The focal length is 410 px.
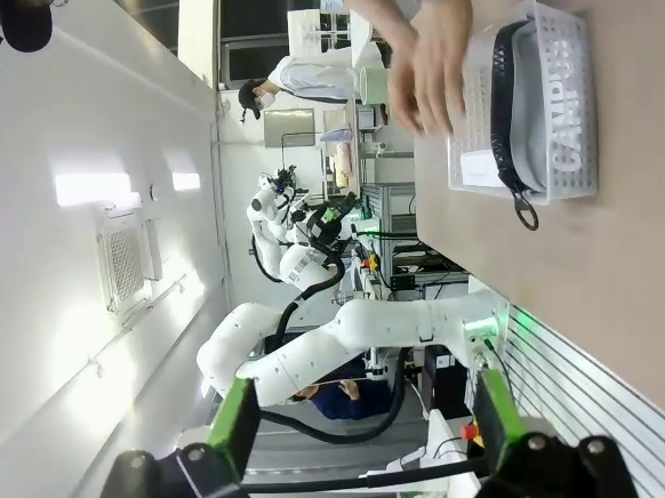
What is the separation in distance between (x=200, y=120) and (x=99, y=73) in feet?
8.40

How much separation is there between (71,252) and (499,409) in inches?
104.04

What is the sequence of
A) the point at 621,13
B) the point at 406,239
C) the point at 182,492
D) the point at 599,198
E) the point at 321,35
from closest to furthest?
the point at 182,492 → the point at 621,13 → the point at 599,198 → the point at 406,239 → the point at 321,35

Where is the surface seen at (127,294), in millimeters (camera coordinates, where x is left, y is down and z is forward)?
(1564, 338, 2870)

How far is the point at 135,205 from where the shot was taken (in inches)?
123.67

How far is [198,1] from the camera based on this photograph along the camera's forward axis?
16.300 feet

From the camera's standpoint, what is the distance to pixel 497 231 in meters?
0.63

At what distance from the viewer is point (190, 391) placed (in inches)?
150.28

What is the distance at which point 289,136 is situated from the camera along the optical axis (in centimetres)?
581.3

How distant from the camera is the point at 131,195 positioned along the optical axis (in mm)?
3087

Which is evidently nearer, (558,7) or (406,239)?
(558,7)

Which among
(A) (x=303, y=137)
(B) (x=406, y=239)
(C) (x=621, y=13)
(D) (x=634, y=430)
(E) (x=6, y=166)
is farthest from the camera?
(A) (x=303, y=137)

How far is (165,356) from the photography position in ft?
11.16

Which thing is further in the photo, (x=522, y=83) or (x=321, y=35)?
(x=321, y=35)

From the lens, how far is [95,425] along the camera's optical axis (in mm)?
2107

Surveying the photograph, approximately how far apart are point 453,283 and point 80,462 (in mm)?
2578

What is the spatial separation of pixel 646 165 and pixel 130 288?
3259 mm

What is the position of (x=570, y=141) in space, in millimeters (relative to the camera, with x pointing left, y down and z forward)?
(-239, -110, 358)

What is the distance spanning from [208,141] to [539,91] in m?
5.59

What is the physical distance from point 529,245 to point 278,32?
603.7 centimetres

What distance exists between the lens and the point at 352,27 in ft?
6.58

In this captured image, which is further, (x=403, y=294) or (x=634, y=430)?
(x=403, y=294)

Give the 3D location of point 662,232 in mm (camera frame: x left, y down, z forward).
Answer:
(-290, -16, 281)
